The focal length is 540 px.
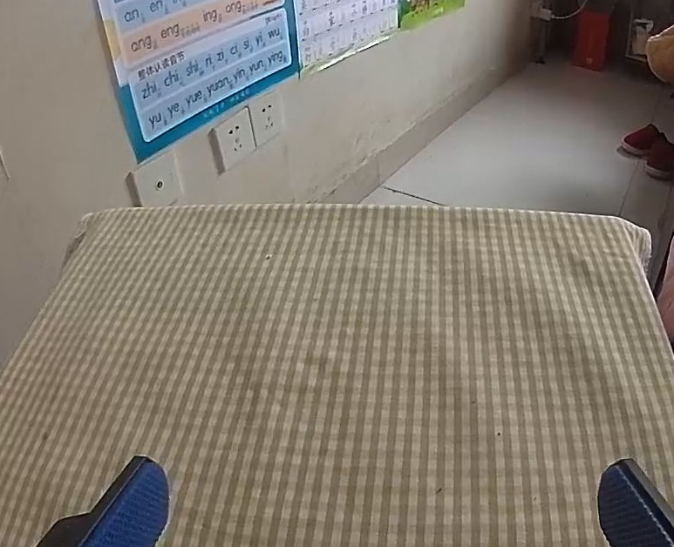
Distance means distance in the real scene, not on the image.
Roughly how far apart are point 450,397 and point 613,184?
1.28 meters

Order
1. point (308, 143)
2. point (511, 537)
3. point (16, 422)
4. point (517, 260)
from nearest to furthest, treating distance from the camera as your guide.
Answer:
point (511, 537), point (16, 422), point (517, 260), point (308, 143)

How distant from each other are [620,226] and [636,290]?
0.10 meters

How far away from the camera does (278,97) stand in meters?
0.98

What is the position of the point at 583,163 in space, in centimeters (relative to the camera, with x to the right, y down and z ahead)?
(72.0, -33.8, 144.1)

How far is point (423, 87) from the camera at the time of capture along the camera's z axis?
4.734 feet

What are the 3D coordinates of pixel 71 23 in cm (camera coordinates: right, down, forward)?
(-35.0, -33.0, 58.5)

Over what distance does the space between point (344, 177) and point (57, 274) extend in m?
0.74

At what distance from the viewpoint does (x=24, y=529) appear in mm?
280

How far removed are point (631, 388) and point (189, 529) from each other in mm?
302

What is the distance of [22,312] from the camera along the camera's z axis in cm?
66.5

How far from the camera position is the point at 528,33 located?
2042mm

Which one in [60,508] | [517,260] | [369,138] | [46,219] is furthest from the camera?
[369,138]

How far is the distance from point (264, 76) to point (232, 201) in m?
0.24

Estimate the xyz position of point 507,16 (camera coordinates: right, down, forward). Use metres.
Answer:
(0.614, -0.982, 1.775)

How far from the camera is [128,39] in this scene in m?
0.67

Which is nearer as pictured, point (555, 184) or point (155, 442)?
point (155, 442)

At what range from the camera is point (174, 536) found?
276mm

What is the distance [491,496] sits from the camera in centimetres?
27.9

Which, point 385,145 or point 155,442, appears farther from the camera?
point 385,145

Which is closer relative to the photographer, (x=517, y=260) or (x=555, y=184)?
(x=517, y=260)

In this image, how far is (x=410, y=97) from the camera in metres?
1.40

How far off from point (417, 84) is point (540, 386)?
1228 millimetres
